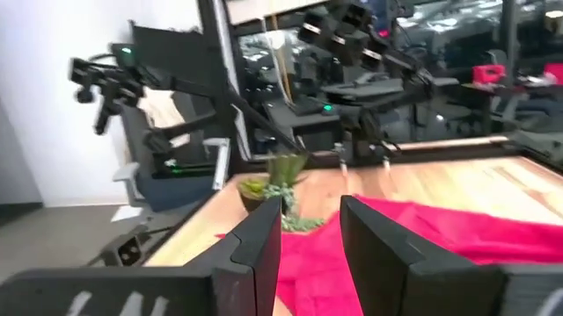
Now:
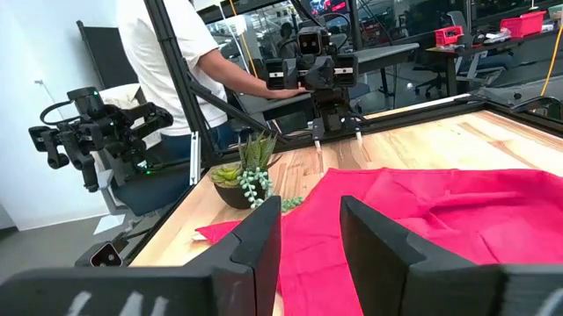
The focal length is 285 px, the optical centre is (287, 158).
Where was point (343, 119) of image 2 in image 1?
[373, 146]
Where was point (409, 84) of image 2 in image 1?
[440, 117]
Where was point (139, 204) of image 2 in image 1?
[159, 201]
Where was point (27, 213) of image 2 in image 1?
[55, 192]
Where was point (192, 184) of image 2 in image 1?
[216, 189]
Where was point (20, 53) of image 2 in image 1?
[76, 45]
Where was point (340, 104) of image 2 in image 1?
[371, 131]
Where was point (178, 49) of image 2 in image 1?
[221, 58]
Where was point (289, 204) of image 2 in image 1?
[311, 224]
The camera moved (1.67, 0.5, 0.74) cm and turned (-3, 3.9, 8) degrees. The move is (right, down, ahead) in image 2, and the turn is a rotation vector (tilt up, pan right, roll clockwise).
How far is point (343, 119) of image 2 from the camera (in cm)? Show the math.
In image 1: (373, 146)
Lens distortion: small
With the camera's turn undone = (373, 146) rotated by (3, -3.9, -8) degrees = (349, 121)
Parallax in x = 349 - 343 = 6 px, too small to triangulate
Estimated depth ~ 75.9 cm
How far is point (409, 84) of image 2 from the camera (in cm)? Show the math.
In image 1: (440, 117)
Lens distortion: small
With the camera's turn undone = (440, 117) rotated by (3, -3.9, -8) degrees = (409, 84)
Parallax in x = 409 - 409 = 0 px, too small to triangulate
Estimated depth ~ 353.3 cm
